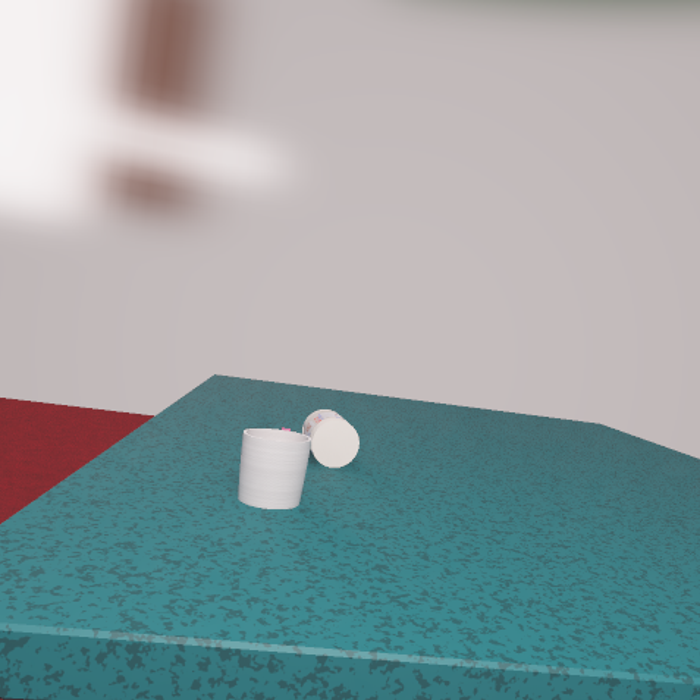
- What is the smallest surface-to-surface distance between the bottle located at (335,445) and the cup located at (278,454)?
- 0.108 m
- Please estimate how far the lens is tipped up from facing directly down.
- 88°
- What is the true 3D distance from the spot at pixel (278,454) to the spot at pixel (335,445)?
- 0.163 m
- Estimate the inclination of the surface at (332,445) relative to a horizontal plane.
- 90°
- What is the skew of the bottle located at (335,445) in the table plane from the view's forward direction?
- 12°
